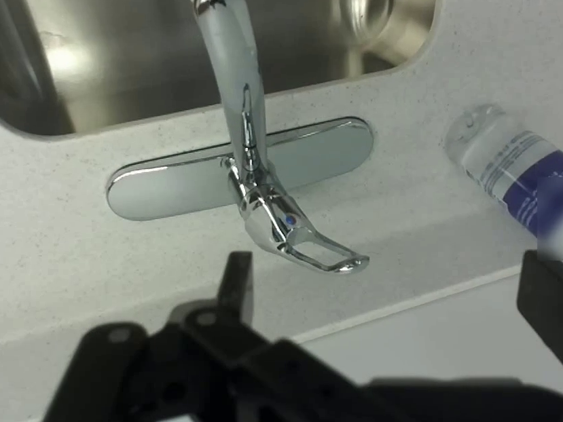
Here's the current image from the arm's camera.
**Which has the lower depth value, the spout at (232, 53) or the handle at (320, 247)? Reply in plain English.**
The spout sits closer.

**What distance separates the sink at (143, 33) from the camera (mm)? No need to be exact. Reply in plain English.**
523 millimetres or so.

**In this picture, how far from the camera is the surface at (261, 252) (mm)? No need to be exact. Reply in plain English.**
It's roughly 545 millimetres from the lens.

